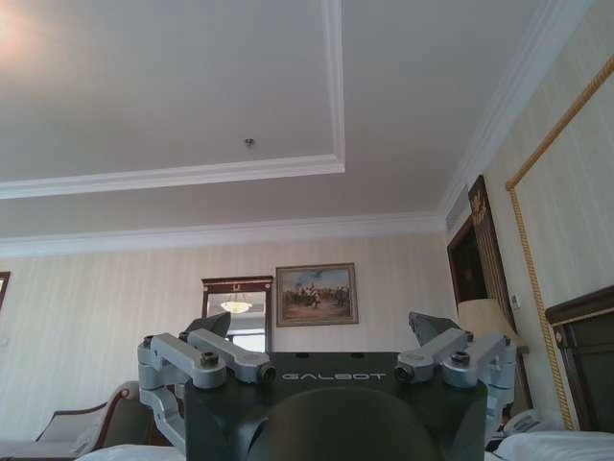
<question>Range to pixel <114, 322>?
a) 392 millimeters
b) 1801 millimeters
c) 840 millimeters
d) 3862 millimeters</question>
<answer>d) 3862 millimeters</answer>
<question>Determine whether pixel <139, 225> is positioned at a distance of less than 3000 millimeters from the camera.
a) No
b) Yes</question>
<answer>a) No</answer>
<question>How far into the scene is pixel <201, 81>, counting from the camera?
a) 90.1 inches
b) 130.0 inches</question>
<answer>a) 90.1 inches</answer>
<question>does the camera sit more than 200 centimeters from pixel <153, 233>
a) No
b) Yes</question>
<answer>b) Yes</answer>
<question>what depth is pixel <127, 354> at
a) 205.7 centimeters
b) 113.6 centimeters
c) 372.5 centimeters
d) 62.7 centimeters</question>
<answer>c) 372.5 centimeters</answer>
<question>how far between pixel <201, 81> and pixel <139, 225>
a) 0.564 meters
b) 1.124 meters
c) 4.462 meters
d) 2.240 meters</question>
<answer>d) 2.240 meters</answer>
